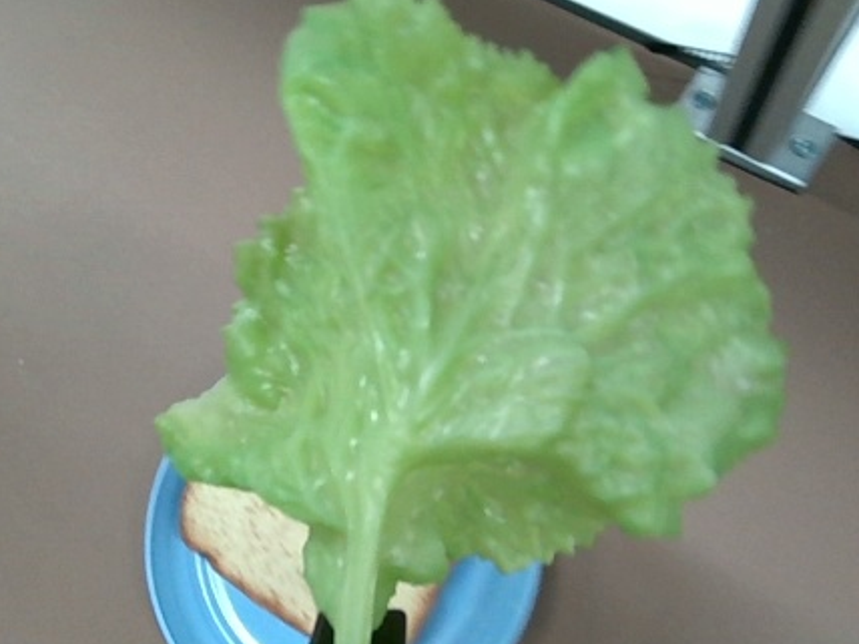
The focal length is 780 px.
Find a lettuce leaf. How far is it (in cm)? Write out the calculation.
Pixel: (492, 332)
Edges: (178, 465), (700, 140)
Size in pixels = √((700 − 178)² + (465 − 140)²) = 615 px
Physical size ≈ 11.5 cm
Distance = focal length × physical size ÷ size in pixels = 780 × 11.5 ÷ 615 = 14.6 cm
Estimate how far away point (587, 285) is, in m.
0.135
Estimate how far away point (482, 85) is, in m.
0.136
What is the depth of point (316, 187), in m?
0.132
